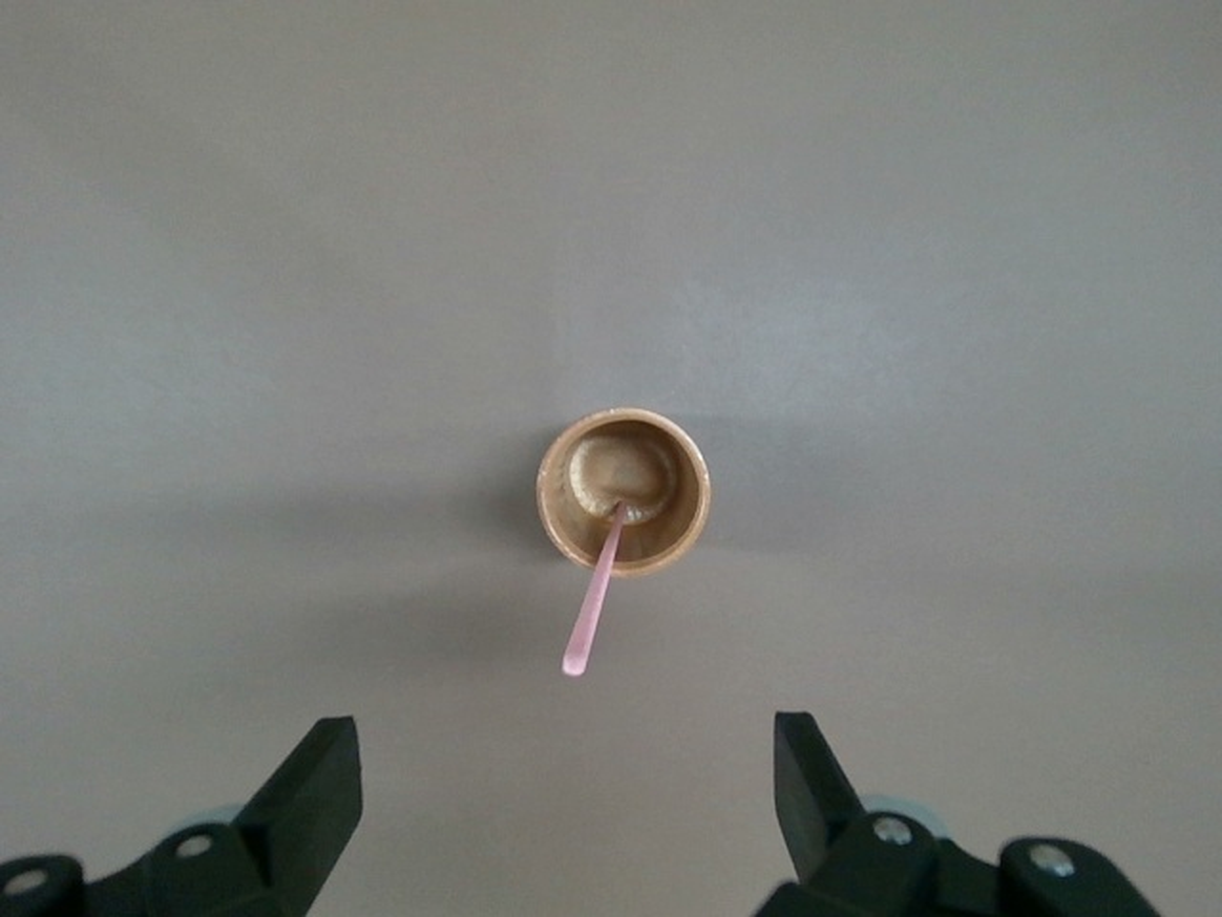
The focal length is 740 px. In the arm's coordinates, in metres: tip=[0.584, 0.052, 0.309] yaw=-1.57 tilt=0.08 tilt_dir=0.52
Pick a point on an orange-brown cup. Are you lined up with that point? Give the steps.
Orange-brown cup: pixel (621, 453)
Where the gripper would land: (602, 584)
Error right in the image ~ 0.006 m
Error up in the image ~ 0.052 m
Image right, in the arm's axes = (cos(yaw), sin(yaw)) = (cos(-1.57), sin(-1.57)) = (0.001, -1.000)
Image up, in the arm's axes = (-sin(yaw), cos(yaw)) = (1.000, 0.001)
Move = error right * image right + error up * image up = 0.006 * (0.001, -1.000) + 0.052 * (1.000, 0.001) = (0.052, -0.006) m
Target = tip + move = (0.584, 0.052) + (0.052, -0.006) = (0.636, 0.046) m
Distance to move = sqrt(0.052**2 + (-0.006)**2) = 0.052 m
Lined up (within 0.02 m)? 0.052 >= 0.02, so no
